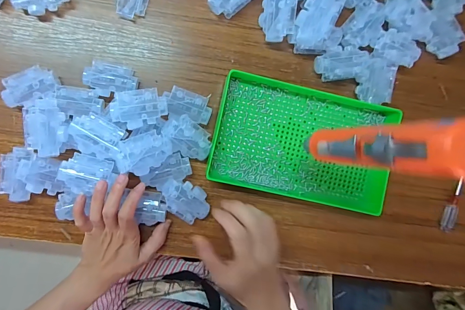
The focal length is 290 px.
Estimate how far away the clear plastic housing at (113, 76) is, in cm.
40.1
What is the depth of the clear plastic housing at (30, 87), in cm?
39.2
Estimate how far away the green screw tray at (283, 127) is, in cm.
41.9
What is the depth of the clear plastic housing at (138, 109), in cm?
36.8
